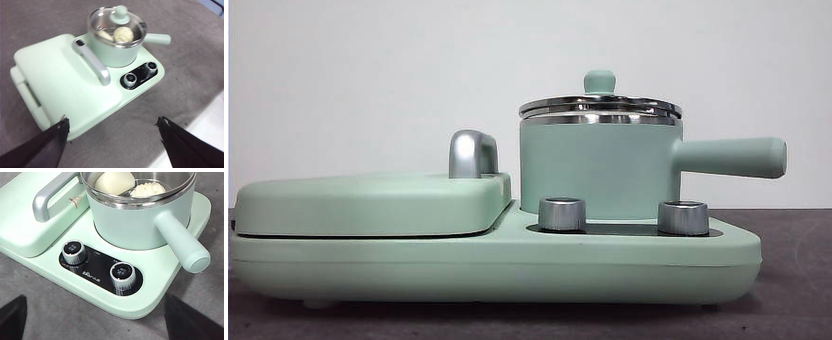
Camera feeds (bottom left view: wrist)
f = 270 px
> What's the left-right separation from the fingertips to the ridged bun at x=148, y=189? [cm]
7.7 cm right
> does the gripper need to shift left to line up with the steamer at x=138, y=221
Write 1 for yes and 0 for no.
0
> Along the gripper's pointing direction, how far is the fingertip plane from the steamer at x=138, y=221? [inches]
9.1 in
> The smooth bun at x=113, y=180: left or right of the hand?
right
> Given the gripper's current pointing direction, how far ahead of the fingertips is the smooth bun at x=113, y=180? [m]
0.305 m
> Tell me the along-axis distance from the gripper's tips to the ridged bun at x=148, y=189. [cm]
28.3 cm
